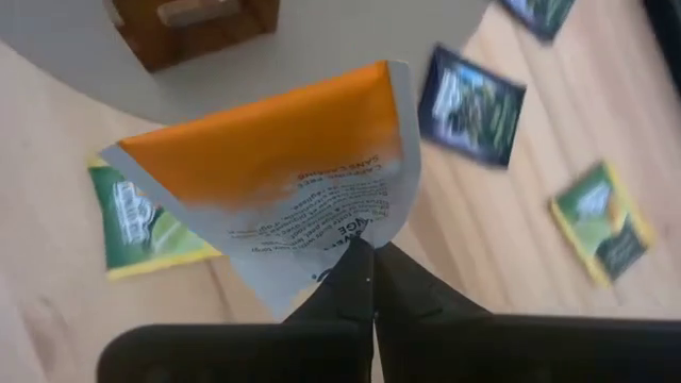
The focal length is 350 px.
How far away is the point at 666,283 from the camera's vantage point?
0.269 metres

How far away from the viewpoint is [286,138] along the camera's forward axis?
82 mm

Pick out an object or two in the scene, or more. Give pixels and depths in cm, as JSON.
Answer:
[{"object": "orange-and-white tea sachet", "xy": [288, 160], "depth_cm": 8.7}]

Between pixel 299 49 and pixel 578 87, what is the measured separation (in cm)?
21.6

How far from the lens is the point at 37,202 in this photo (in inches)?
6.97

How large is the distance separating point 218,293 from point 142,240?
5.0 cm

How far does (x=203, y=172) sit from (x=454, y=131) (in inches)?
7.39

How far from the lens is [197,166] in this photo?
0.082 metres

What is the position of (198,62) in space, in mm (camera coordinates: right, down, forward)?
(-81, -76, 200)

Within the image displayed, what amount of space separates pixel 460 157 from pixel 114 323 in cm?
22.9

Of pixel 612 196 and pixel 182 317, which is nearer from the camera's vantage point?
pixel 182 317

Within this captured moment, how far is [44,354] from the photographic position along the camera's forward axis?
0.173 meters

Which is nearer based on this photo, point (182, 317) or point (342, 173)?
point (342, 173)

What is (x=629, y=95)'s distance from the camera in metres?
0.276

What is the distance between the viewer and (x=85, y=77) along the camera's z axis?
18.6 cm

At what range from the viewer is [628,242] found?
0.856ft

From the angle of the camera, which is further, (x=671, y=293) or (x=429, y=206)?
(x=671, y=293)

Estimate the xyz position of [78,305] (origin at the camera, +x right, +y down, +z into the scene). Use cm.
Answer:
(-13.5, 5.9, 17.8)
